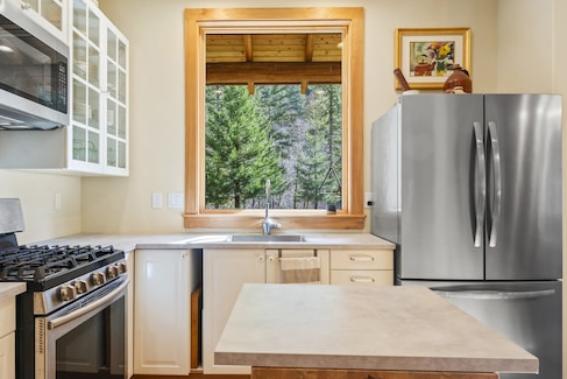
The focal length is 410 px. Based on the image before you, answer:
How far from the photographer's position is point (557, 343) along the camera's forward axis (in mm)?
2478

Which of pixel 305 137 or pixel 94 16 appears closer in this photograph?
pixel 94 16

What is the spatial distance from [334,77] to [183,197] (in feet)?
5.07

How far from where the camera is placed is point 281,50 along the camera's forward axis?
3.41m

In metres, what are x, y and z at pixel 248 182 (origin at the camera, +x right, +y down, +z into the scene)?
(-0.29, -0.06, 3.33)

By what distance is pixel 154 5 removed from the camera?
3.15 m

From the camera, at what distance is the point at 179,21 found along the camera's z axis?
3.16m

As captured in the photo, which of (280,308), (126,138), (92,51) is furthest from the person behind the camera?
(126,138)

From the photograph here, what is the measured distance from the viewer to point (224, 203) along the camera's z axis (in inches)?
131

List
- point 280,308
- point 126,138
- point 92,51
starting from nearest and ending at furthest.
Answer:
point 280,308 < point 92,51 < point 126,138

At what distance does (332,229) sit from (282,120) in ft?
3.16

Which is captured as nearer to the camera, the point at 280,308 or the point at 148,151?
the point at 280,308

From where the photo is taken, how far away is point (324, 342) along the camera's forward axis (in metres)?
0.93

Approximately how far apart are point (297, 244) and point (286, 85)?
1.45m

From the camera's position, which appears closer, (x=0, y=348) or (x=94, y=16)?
(x=0, y=348)

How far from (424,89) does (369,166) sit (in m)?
0.73

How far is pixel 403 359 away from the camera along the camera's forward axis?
2.82 ft

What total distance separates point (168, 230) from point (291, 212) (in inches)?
38.2

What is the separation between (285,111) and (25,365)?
254cm

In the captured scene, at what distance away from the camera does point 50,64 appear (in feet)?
6.42

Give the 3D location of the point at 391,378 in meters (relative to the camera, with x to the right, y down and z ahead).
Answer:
(0.23, 0.41, 0.90)

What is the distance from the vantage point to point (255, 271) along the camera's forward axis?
257 centimetres

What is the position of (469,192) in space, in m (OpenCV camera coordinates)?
(1.07, 0.02, 2.44)
